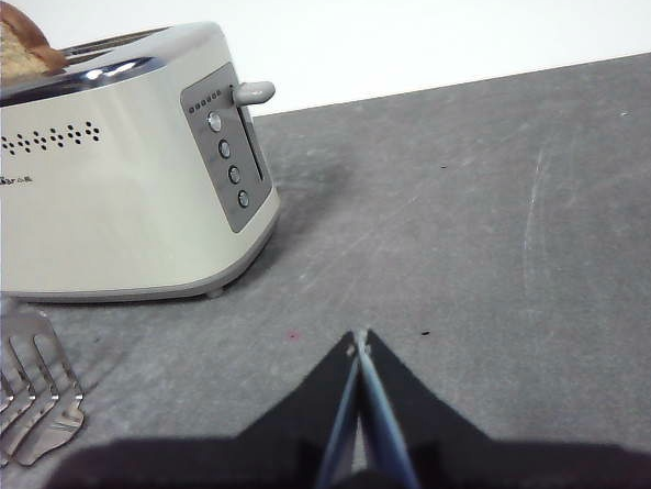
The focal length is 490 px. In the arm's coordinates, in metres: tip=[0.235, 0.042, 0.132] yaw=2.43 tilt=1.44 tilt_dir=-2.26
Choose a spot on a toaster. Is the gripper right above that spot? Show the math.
Toaster: at (120, 185)
Where the gripper would land: below the picture
Error right in the picture ≈ -0.164 m
Error up in the picture ≈ 0.214 m
Picture right, in the arm's axes = (cos(yaw), sin(yaw)) = (cos(2.43), sin(2.43)) = (-0.757, 0.653)
Picture up, in the arm's axes = (-sin(yaw), cos(yaw)) = (-0.653, -0.757)
Move = error right × picture right + error up × picture up = -0.164 × (-0.757, 0.653) + 0.214 × (-0.653, -0.757) = (-0.016, -0.269) m
New position = tip + move = (0.235, 0.042) + (-0.016, -0.269) = (0.219, -0.227) m
Length of the move = √((-0.016)² + (-0.269)²) = 0.269 m
Lined up (within 0.02 m)? 0.269 ≥ 0.02, so no
